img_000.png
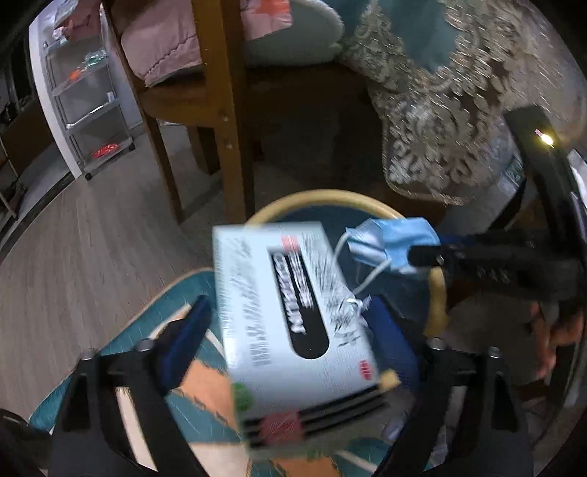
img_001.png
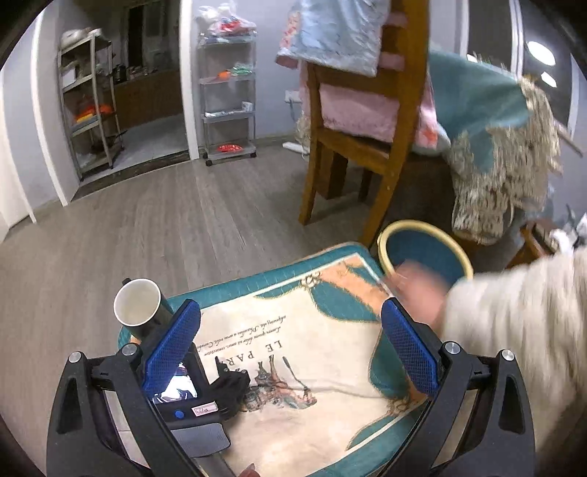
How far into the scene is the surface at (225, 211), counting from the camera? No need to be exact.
983 millimetres
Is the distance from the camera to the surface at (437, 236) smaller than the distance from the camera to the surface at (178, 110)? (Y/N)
Y
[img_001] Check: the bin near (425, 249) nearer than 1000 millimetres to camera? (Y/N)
Y
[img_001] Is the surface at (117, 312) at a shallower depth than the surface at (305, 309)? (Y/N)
Y
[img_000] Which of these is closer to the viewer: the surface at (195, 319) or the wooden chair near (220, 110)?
The surface at (195, 319)
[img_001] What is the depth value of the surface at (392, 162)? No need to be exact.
484 millimetres
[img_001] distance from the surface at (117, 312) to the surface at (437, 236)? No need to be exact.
707 millimetres
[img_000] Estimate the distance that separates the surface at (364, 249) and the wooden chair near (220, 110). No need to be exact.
214 millimetres
